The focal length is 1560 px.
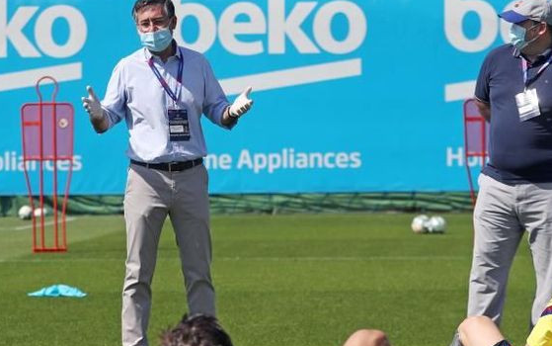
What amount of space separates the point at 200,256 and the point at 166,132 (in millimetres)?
788

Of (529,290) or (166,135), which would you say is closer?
(166,135)

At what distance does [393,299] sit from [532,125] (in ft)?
17.2

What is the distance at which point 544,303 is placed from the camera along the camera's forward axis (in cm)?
827

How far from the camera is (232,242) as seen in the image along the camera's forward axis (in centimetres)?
2071

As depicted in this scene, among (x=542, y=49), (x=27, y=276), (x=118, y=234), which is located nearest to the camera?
(x=542, y=49)

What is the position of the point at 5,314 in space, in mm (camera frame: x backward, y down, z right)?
(-12523, 1141, -2182)

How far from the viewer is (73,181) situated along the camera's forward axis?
27.1 m

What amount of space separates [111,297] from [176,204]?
14.6 feet

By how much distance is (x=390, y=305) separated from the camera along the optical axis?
42.6 feet

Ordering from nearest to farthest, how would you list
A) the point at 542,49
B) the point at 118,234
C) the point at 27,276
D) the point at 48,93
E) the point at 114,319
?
1. the point at 542,49
2. the point at 114,319
3. the point at 27,276
4. the point at 118,234
5. the point at 48,93

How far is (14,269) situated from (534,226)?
9.37 metres

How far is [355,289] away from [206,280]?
496 centimetres

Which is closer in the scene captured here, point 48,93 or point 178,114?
point 178,114

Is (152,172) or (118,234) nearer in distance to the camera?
(152,172)

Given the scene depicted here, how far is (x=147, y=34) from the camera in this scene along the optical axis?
946 cm

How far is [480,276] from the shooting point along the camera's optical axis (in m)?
8.28

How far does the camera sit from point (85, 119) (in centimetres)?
2701

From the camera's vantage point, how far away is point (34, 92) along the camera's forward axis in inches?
1073

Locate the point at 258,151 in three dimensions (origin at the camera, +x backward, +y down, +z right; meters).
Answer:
(-26.93, -0.36, -0.31)

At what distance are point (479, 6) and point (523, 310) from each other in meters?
15.1

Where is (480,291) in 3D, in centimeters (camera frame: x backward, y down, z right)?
(-828, 62, 108)

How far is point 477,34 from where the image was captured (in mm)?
27141
